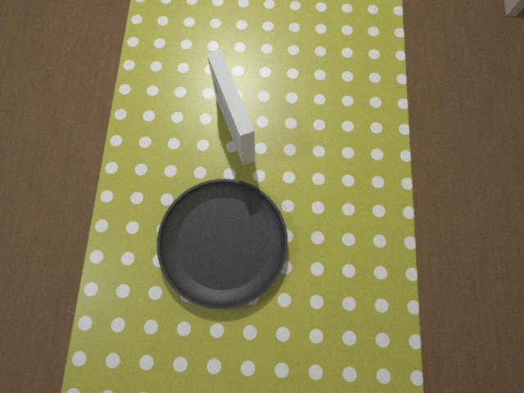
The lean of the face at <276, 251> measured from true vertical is 64 degrees.
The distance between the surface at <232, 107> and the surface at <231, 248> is 22 cm.
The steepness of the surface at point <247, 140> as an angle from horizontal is 90 degrees.
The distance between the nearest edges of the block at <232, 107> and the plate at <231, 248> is 3 cm.
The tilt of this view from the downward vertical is 16 degrees.
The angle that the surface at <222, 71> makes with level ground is 0 degrees.
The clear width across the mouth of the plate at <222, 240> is 19 cm.
